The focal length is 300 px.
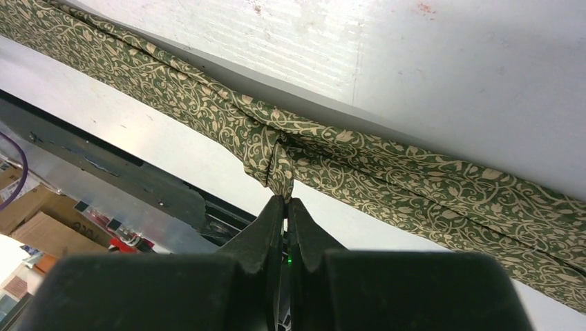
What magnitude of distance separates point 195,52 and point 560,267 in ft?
0.645

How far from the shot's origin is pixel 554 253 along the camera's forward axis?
0.132 metres

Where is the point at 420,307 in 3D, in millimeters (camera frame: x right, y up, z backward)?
(13, -14, -30)

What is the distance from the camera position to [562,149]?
0.323 ft

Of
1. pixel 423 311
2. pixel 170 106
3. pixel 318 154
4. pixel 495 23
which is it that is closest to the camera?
pixel 423 311

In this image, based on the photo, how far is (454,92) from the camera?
100 mm

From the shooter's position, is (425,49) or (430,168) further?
(430,168)

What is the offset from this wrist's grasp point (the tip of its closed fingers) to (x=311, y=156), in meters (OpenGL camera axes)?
(0.014, 0.023, -0.005)

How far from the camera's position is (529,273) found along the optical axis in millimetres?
146

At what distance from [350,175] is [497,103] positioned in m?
0.072

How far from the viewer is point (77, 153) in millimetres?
413

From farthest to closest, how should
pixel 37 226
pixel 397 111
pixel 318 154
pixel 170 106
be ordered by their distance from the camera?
1. pixel 37 226
2. pixel 170 106
3. pixel 318 154
4. pixel 397 111

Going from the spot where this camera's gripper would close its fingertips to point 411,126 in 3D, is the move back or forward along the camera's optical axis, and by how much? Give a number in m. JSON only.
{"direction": "back", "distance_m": 0.030}

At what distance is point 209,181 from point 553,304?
0.838 ft

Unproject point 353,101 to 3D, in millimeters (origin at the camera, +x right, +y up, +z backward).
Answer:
(26, 26, -123)

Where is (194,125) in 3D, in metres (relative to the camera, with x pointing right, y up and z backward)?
(-0.059, 0.024, -0.184)

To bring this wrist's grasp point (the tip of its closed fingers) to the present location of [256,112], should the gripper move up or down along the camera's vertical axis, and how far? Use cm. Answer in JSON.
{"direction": "up", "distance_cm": 4.4}

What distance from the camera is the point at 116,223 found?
2.687 feet

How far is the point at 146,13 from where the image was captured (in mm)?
138

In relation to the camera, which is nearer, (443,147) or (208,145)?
(443,147)

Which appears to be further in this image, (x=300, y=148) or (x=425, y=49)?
(x=300, y=148)

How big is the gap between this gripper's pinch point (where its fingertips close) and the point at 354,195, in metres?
0.040

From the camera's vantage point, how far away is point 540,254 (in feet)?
0.444

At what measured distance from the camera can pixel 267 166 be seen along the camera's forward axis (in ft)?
0.501

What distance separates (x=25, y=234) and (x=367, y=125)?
119.0cm

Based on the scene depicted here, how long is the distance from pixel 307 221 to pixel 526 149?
8.1 centimetres
